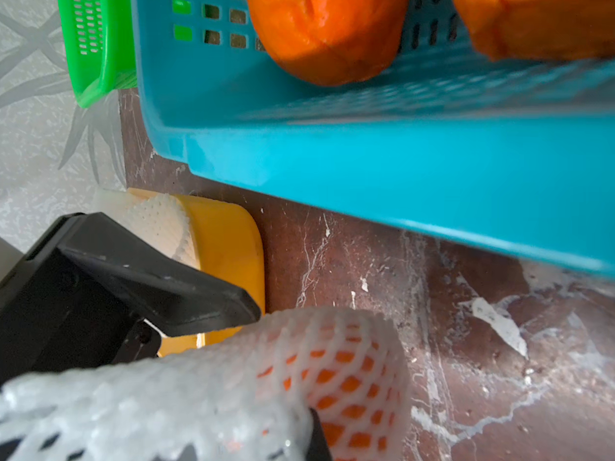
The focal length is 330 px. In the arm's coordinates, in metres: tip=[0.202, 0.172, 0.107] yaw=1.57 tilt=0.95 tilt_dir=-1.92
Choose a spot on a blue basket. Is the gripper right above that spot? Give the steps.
Blue basket: at (593, 165)
Going straight down, the gripper lands at: (466, 324)
Gap right in the picture ~ 0.057 m
Gap up in the picture ~ 0.068 m
Picture right, in the arm's axes = (cos(yaw), sin(yaw)) = (cos(1.57), sin(1.57)) = (0.001, 1.000)
Picture up, in the arm's axes = (-sin(yaw), cos(yaw)) = (-1.000, 0.001)
Move = gap right * picture right + gap up * picture up = 0.057 * (0.001, 1.000) + 0.068 * (-1.000, 0.001) = (-0.068, 0.057) m
New position = tip + move = (0.202, 0.172) + (-0.068, 0.057) = (0.134, 0.229) m
Distance to move = sqrt((-0.068)**2 + 0.057**2) = 0.089 m
Lined up (within 0.02 m)? 0.089 >= 0.02, so no
